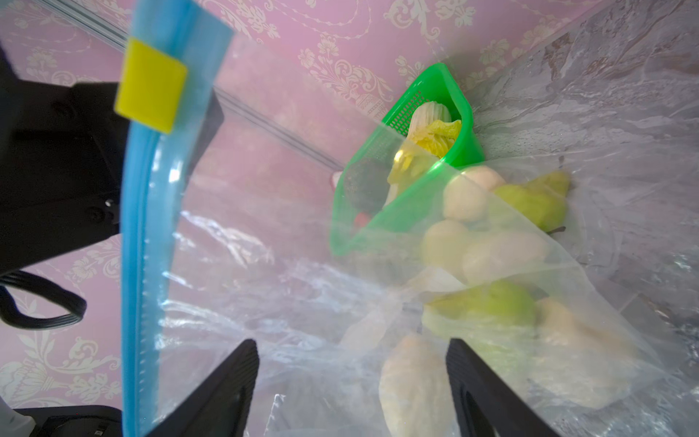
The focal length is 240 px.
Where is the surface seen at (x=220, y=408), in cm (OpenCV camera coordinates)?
(-3.8, 5.3, 7.1)

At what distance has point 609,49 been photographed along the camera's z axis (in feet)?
1.011

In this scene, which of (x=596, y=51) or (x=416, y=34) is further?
(x=416, y=34)

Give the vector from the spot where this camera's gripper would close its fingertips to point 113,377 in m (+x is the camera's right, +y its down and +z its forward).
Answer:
(-0.564, 0.311, 0.487)

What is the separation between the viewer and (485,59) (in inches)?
18.44

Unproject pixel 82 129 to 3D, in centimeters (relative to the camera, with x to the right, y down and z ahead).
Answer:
(-12.8, -3.8, 11.7)

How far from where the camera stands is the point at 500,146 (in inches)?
15.40

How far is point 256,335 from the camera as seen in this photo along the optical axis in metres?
0.247

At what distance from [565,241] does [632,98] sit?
6.48 inches

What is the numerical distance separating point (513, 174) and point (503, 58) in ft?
0.808

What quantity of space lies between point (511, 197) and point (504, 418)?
0.266m

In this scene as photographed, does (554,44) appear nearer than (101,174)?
No

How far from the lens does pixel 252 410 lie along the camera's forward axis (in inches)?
11.09

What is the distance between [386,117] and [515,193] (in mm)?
364

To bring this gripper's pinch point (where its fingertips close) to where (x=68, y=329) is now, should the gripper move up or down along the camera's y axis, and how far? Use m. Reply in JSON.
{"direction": "down", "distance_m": 0.195}

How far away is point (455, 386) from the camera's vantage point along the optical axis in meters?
0.089

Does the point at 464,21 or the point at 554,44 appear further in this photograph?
the point at 464,21

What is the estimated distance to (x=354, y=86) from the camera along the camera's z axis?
2.015 ft

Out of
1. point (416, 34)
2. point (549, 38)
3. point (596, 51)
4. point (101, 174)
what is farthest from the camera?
point (416, 34)

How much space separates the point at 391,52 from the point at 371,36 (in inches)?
1.95

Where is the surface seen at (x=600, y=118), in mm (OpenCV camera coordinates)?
(294, -104, 287)

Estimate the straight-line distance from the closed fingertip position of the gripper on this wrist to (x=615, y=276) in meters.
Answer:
0.280

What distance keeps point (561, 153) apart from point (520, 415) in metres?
0.354

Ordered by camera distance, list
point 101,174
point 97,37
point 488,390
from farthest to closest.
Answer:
point 97,37 > point 101,174 > point 488,390

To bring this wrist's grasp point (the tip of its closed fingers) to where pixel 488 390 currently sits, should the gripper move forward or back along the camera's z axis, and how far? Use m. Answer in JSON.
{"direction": "back", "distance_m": 0.026}

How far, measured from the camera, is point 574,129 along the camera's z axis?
12.10 inches

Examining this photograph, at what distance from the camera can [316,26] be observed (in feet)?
1.649
